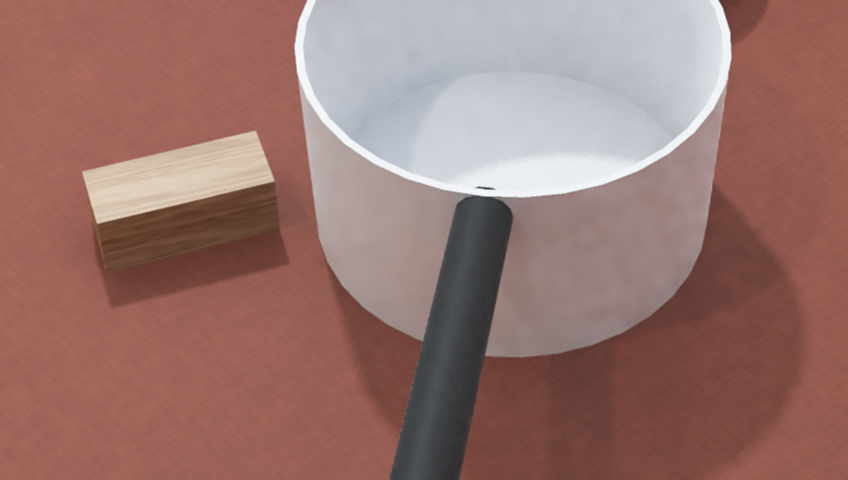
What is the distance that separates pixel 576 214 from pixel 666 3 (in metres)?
0.137

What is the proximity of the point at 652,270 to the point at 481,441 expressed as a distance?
0.315 ft

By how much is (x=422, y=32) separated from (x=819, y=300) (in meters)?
0.207

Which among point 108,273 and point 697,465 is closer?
point 697,465

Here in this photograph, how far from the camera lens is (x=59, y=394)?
842mm

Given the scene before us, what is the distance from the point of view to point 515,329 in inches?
32.92

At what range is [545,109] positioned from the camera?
0.939 m

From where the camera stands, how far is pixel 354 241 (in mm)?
840

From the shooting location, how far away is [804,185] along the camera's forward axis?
90.9 centimetres

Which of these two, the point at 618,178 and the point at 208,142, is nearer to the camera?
the point at 618,178

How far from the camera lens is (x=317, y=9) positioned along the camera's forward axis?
33.79 inches

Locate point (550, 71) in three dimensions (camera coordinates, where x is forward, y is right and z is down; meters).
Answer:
(0.952, 0.056, -0.075)

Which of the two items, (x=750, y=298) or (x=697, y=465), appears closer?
(x=697, y=465)

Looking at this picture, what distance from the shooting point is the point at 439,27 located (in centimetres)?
93.0

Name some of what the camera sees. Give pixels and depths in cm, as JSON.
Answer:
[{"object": "pot", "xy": [508, 132], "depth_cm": 92.9}]

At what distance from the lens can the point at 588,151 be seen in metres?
0.920

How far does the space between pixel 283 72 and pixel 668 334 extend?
0.740 ft

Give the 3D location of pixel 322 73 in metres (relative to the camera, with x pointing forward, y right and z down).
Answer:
(0.880, -0.042, -0.069)
